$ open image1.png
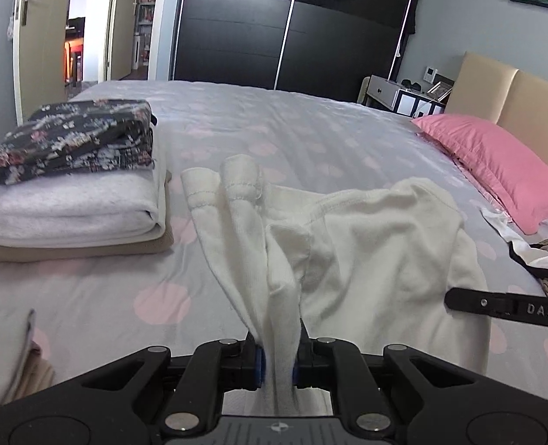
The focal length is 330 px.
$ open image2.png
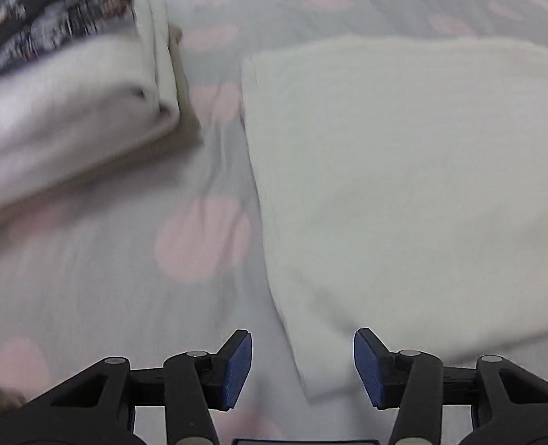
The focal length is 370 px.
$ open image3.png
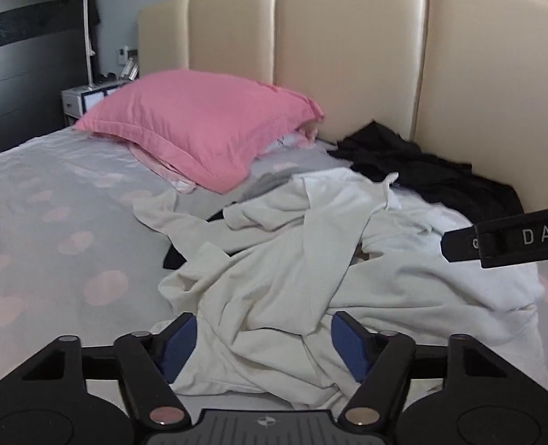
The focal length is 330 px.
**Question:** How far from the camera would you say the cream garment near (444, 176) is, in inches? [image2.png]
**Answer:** 11.0

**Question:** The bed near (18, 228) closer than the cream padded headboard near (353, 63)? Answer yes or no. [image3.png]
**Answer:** yes

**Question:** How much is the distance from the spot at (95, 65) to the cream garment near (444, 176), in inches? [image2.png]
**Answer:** 10.6

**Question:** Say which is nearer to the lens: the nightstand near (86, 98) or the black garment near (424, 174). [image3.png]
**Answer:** black garment

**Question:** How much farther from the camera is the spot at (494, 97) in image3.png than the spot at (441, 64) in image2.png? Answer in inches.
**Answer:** 9.7

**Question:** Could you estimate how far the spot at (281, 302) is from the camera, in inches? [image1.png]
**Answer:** 5.2

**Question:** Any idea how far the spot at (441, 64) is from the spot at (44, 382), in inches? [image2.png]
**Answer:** 18.5

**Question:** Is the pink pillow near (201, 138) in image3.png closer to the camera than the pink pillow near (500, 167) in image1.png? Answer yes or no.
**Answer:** yes

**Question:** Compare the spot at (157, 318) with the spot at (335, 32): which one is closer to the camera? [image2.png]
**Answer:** spot at (157, 318)

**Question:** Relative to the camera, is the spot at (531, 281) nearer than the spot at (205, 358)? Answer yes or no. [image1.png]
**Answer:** no

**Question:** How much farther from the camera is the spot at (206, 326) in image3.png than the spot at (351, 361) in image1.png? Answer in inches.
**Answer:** 10.2

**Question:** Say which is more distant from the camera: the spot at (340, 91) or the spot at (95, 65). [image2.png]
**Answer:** spot at (340, 91)

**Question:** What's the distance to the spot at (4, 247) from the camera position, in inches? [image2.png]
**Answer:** 11.1

